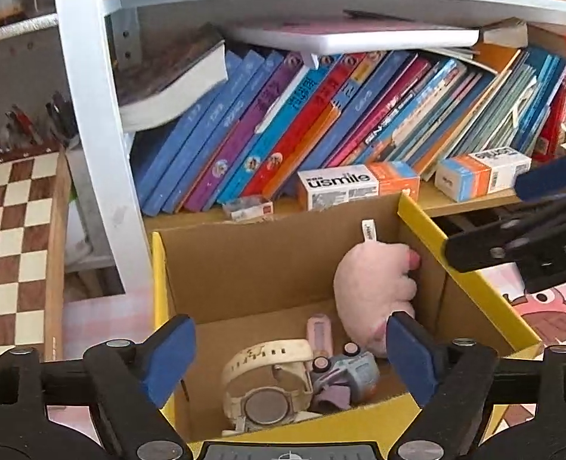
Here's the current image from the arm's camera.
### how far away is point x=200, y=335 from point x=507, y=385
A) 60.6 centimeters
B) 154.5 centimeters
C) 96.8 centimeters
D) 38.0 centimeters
D

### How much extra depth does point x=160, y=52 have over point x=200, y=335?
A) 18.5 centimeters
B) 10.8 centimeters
A

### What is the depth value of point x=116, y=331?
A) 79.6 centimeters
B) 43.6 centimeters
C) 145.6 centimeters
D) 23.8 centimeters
B

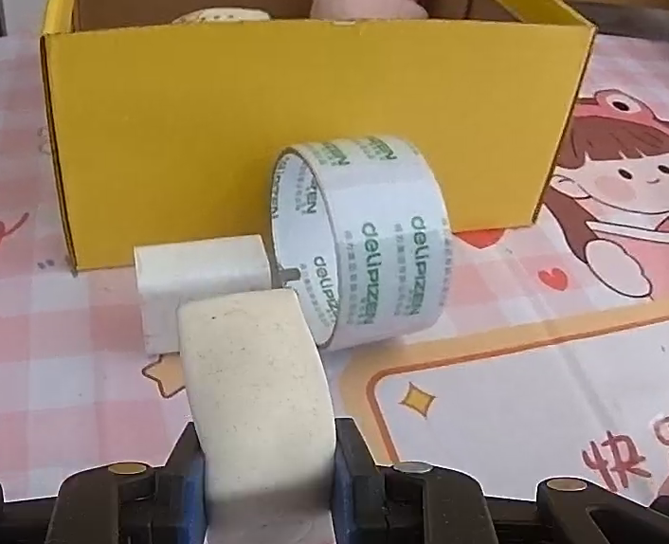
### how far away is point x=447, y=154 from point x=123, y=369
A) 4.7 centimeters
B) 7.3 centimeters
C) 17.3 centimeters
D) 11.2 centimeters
C

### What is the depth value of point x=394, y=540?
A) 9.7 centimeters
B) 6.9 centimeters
A

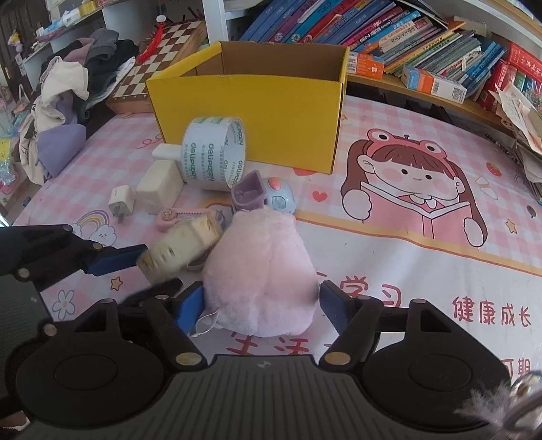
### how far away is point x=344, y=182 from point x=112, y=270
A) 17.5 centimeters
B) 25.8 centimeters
B

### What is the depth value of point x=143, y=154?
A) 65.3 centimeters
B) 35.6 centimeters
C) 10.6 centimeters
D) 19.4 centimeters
B

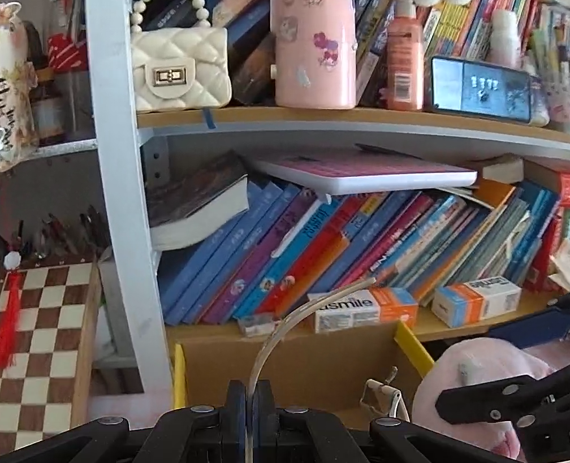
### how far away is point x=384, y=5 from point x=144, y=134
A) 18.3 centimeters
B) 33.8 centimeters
B

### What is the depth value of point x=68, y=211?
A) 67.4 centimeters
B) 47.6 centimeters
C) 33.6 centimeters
A

